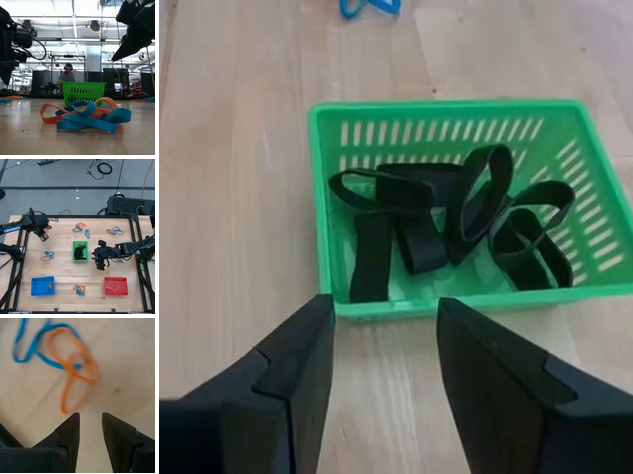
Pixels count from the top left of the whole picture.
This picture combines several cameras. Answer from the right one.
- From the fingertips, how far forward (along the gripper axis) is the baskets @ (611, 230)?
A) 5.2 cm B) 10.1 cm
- B)
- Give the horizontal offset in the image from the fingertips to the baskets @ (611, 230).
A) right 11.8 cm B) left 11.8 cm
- A)
